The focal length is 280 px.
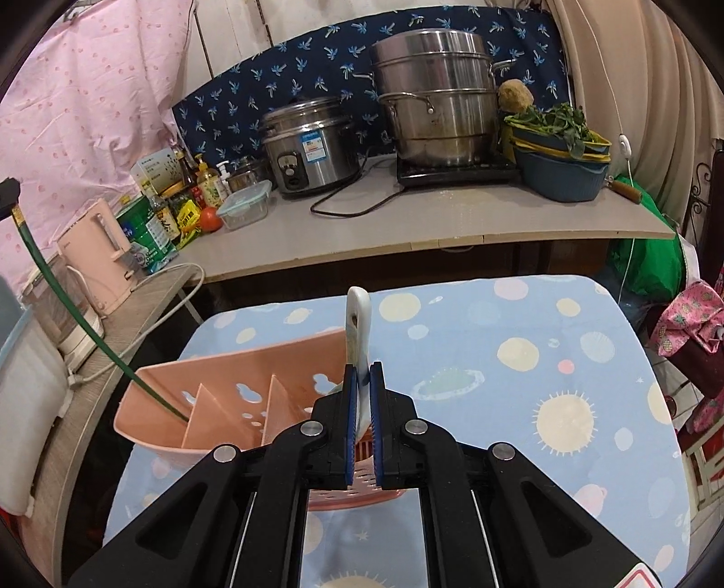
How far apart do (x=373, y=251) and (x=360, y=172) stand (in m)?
0.435

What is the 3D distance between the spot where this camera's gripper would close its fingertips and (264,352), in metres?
0.062

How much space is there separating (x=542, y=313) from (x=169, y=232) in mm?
958

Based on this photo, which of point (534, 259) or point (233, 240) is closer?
point (534, 259)

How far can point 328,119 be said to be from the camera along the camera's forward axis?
1.940 feet

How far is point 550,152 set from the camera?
0.368 metres

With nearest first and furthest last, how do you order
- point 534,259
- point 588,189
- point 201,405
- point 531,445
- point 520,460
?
point 520,460 < point 201,405 < point 531,445 < point 588,189 < point 534,259

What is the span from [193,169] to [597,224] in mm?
1181

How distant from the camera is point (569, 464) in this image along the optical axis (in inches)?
6.23

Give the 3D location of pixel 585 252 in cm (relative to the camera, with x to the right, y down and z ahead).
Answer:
(50.4, -11.7, 48.2)

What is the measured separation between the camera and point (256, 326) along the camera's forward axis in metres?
0.408

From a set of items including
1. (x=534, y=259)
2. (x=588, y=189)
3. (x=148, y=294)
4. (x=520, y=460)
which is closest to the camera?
(x=520, y=460)

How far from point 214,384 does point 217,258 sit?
469 millimetres

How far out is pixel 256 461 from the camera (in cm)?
6.6

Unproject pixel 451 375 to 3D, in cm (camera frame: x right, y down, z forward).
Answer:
(8.8, 7.1, 26.6)

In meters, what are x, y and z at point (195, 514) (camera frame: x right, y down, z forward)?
(-0.040, 0.049, 0.043)

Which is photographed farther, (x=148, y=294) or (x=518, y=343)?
(x=148, y=294)

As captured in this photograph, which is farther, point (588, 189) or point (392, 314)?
point (588, 189)

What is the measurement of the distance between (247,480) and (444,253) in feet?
1.550

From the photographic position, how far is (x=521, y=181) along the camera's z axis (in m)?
0.524

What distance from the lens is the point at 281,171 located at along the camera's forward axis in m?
0.649

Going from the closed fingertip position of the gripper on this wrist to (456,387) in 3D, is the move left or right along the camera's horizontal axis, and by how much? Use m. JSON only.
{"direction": "right", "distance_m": 0.089}

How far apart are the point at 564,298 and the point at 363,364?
320mm

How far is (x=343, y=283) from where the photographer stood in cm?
54.5

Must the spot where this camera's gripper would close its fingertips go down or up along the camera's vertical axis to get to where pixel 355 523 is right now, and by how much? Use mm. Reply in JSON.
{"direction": "down", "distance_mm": 141}

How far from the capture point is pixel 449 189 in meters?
0.554

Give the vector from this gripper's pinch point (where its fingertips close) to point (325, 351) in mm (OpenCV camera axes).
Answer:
(-22, -11, 22)
